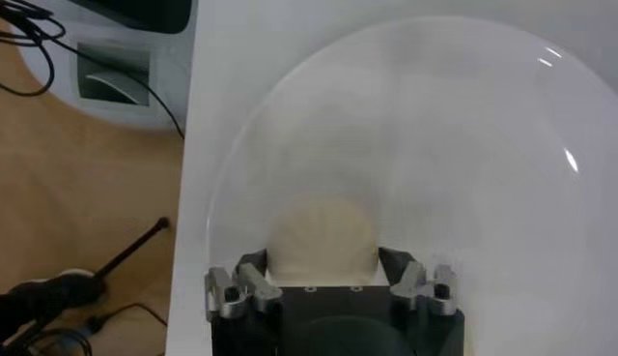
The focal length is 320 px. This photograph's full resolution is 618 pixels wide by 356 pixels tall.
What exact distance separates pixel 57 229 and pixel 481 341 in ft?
3.940

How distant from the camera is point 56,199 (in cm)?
98.7

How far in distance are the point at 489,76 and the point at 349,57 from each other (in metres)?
0.098

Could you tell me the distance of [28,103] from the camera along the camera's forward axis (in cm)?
96.0

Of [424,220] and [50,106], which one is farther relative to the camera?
[50,106]

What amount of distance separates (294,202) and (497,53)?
0.565 ft

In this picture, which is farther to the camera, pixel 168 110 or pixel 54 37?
pixel 168 110

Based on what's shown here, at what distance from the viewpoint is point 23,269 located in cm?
100.8

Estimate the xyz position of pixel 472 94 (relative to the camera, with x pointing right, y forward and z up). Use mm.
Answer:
(113, 222, 63)

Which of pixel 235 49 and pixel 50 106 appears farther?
pixel 50 106

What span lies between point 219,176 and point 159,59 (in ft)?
2.108

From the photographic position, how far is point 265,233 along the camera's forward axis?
231 millimetres

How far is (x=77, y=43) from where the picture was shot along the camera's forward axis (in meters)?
0.718

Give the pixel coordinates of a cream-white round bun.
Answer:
[321, 237]

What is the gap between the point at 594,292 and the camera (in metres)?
0.235

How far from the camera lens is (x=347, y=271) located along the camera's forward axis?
231 mm

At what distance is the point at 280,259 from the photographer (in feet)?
0.763

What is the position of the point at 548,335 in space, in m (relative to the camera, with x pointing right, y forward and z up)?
(0.182, 0.241, -0.115)
